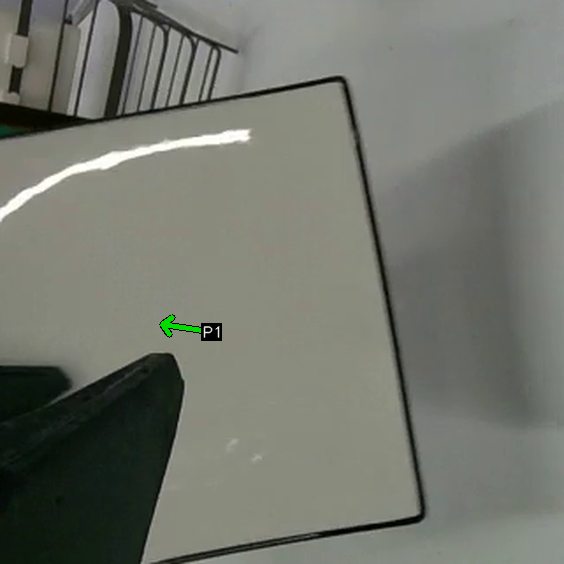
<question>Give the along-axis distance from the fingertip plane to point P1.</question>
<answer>109 millimeters forward.</answer>
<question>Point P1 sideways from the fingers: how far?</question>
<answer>Approximately 103 millimeters left.</answer>
